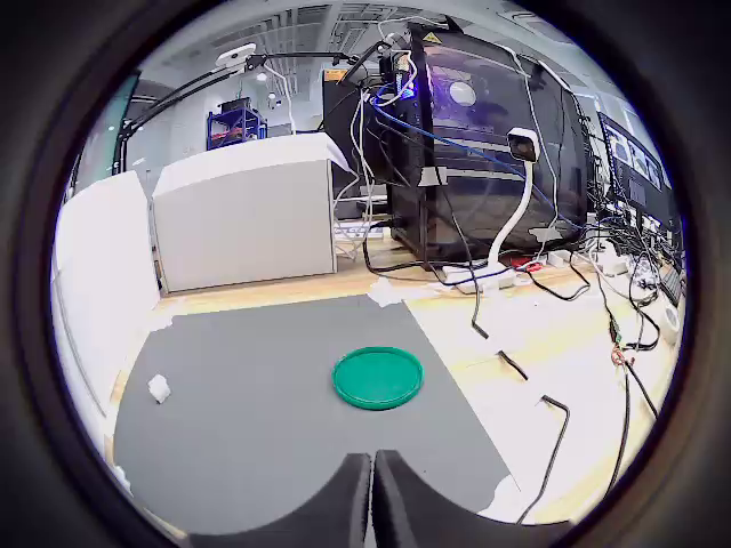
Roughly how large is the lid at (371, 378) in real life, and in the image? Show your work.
Actual size ~ 8.3 cm
Edges: (332, 378), (422, 378)
Apparent size = 422 - 332 = 90 px
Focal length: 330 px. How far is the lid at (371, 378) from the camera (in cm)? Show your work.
Depth = focal length * actual size / apparent size = 330 * 8.3 / 90 = 30.4 cm
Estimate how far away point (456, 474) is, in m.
0.182
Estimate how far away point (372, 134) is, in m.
0.585
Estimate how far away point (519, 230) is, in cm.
55.3
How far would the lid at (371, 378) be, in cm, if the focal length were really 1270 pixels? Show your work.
Depth = focal length * actual size / apparent size = 1270 * 8.3 / 90 = 117.1 cm
